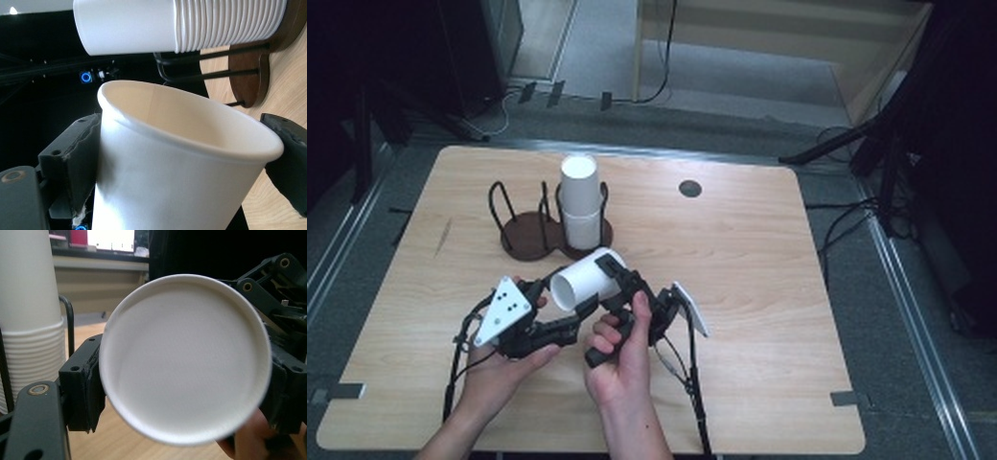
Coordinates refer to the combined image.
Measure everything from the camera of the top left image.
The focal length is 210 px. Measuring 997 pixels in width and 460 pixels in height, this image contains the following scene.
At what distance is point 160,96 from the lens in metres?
0.12

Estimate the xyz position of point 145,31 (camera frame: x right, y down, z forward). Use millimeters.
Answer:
(-7, -76, 188)

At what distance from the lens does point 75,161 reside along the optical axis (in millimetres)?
68

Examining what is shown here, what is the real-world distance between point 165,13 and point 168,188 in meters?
0.16

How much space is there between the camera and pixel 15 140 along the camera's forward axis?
1.44 metres

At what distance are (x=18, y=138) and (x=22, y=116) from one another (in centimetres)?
15.2

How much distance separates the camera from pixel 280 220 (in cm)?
26.6

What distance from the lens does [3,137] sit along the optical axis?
1445 mm

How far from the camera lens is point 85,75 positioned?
145.4 cm

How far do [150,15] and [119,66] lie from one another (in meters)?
1.30

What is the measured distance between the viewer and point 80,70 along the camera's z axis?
1.48 m

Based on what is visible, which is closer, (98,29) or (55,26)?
(98,29)

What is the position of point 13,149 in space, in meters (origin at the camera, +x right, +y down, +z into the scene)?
(-0.929, 0.228, 1.430)

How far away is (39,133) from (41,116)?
0.12 meters

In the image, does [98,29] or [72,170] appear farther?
[98,29]

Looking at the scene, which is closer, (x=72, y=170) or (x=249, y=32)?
(x=72, y=170)

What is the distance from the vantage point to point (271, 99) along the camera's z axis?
24.6 cm
